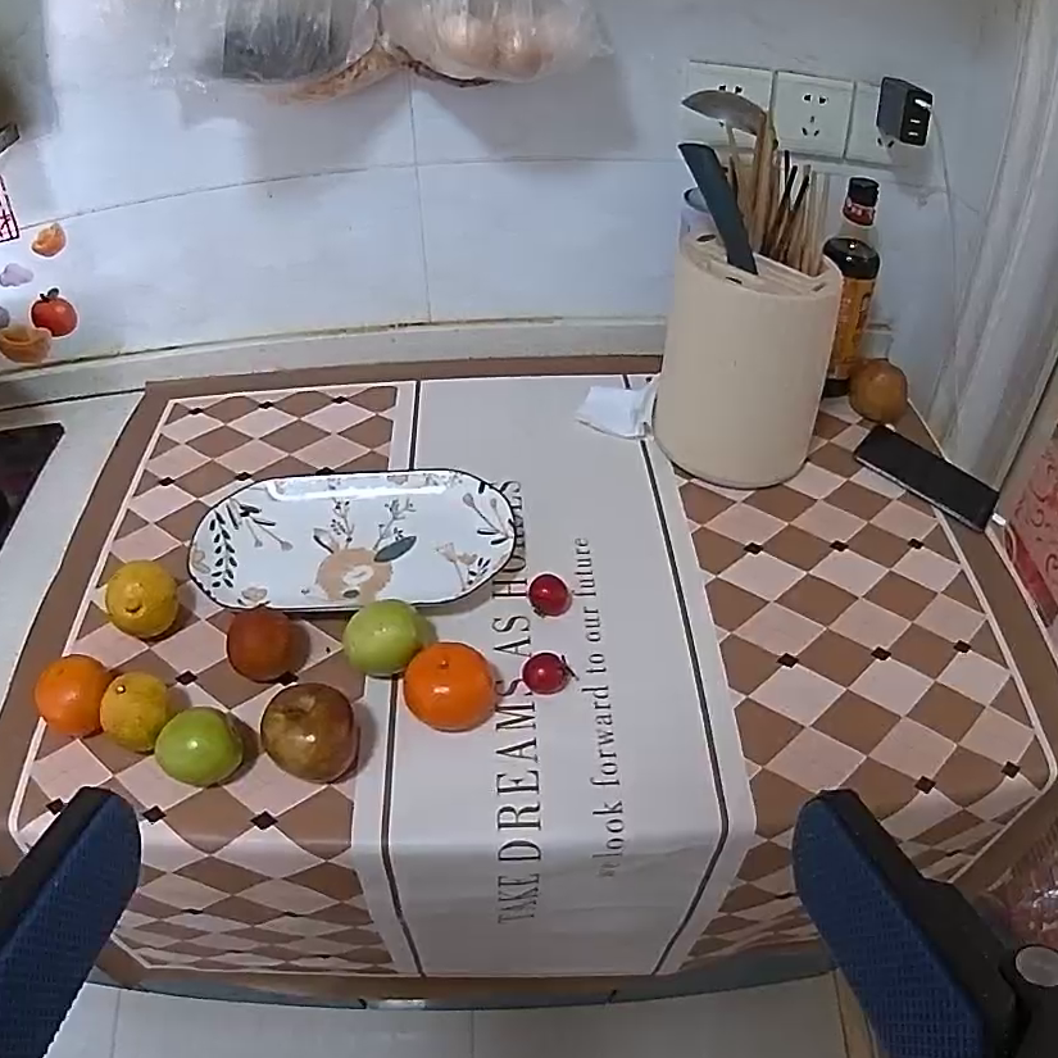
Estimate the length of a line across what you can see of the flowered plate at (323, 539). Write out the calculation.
Physical size ≈ 27.6 cm
Edges: (192, 548), (516, 536)
Apparent size = √((516 - 192)² + (548 - 536)²) = 324 px
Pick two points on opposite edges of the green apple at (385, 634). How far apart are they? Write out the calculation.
Physical size ≈ 5.8 cm
Edges: (355, 666), (411, 607)
Apparent size = √((411 - 355)² + (666 - 607)²) = 81 px
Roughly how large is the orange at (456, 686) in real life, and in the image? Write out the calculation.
Physical size ≈ 6.3 cm
Edges: (403, 686), (495, 686)
Apparent size = 495 - 403 = 92 px
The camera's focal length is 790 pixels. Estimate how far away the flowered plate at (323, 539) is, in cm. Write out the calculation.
Depth = focal length · physical size / apparent size = 790 · 27.6 / 324 = 67.3 cm
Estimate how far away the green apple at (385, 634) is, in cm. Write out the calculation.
Depth = focal length · physical size / apparent size = 790 · 5.8 / 81 = 56.6 cm
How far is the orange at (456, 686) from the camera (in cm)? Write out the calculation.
Depth = focal length · physical size / apparent size = 790 · 6.3 / 92 = 54.1 cm
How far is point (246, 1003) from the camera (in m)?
1.094
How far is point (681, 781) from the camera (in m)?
0.508
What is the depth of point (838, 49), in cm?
58.3
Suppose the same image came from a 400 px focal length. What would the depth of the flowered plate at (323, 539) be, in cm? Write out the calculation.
Depth = focal length · physical size / apparent size = 400 · 27.6 / 324 = 34.1 cm
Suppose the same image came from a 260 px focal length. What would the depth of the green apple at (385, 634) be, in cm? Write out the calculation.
Depth = focal length · physical size / apparent size = 260 · 5.8 / 81 = 18.6 cm
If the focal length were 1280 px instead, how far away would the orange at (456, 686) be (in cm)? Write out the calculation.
Depth = focal length · physical size / apparent size = 1280 · 6.3 / 92 = 87.7 cm
